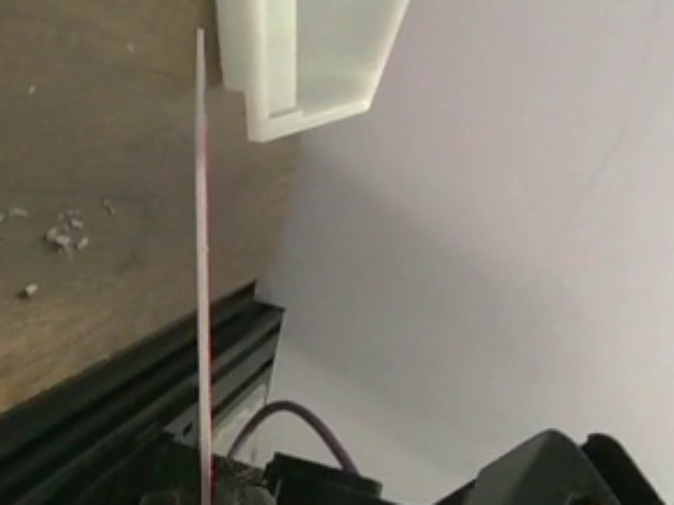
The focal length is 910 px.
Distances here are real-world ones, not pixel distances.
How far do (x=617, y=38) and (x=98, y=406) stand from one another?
49.9 cm

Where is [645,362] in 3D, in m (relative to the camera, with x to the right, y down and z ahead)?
(0.235, 0.084, 0.748)

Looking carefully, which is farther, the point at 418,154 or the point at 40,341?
the point at 418,154

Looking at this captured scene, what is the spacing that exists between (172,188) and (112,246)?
0.224 feet

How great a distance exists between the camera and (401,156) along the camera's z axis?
2.479ft

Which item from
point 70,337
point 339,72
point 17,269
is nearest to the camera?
point 17,269

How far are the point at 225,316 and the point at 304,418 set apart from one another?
0.16m

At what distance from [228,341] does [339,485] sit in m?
0.21

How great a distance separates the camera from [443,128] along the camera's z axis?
747 mm

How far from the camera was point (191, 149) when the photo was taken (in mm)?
471

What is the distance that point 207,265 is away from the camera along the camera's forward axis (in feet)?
1.78

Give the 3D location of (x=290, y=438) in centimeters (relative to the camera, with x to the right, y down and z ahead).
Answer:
(-4.1, 15.7, 77.9)

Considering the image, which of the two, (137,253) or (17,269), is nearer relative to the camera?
(17,269)

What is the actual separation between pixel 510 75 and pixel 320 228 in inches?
7.69

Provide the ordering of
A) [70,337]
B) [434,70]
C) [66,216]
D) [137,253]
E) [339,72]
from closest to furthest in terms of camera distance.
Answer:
[66,216], [70,337], [137,253], [339,72], [434,70]

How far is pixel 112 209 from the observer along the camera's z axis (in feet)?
1.28

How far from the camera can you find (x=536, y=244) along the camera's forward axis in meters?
0.75

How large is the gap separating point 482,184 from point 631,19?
16.5 centimetres

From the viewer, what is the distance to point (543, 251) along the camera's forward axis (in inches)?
29.46

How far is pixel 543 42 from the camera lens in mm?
728

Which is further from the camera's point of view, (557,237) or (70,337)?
(557,237)

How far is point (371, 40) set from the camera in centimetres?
52.0

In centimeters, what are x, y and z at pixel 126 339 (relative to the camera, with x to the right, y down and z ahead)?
(-10.5, 4.3, 44.2)
